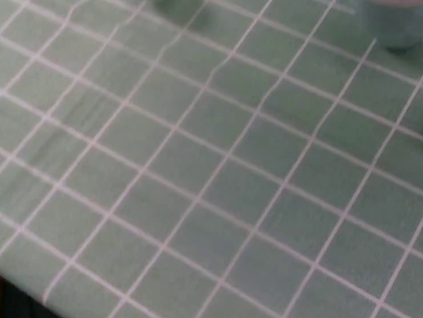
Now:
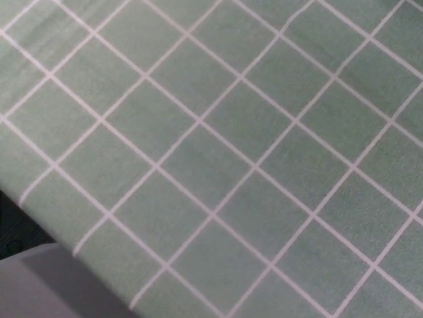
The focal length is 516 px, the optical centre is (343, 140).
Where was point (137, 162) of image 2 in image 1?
[145, 246]
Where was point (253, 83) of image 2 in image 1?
[240, 158]
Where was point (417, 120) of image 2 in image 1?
[395, 162]
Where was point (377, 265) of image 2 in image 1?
[383, 301]
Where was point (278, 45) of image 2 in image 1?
[257, 121]
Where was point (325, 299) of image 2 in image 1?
out of view
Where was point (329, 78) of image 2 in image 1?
[308, 140]
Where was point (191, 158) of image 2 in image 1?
[193, 235]
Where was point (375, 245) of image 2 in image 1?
[378, 283]
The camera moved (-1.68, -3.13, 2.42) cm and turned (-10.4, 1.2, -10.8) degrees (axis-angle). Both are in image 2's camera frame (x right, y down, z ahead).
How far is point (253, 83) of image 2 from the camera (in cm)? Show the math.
Same point in image 1: (240, 158)
Lens distortion: small
Without the rotation = (240, 158) rotated by (10.4, -1.2, 10.8) degrees = (235, 43)
Shift in y = 43 - 83 = -40 px
Pixels from centre = 43 - 140 = -97 px
Depth = (focal length · move down - pixels from centre · move ahead) / shift = (516 · (-3.13) - (-97) · 2.42) / (-40) = (-1615.08 - (-234.74)) / (-40) = -1380.34 / (-40) = 34.5 cm
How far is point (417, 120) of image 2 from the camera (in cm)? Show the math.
Same point in image 1: (395, 162)
Lens distortion: small
Without the rotation = (395, 162) rotated by (10.4, -1.2, 10.8) degrees = (388, 77)
Shift in y = 77 - 120 = -43 px
Pixels from centre = 77 - 140 = -63 px
Depth = (focal length · move down - pixels from centre · move ahead) / shift = (516 · (-3.13) - (-63) · 2.42) / (-43) = (-1615.08 - (-152.46)) / (-43) = -1462.62 / (-43) = 34.0 cm
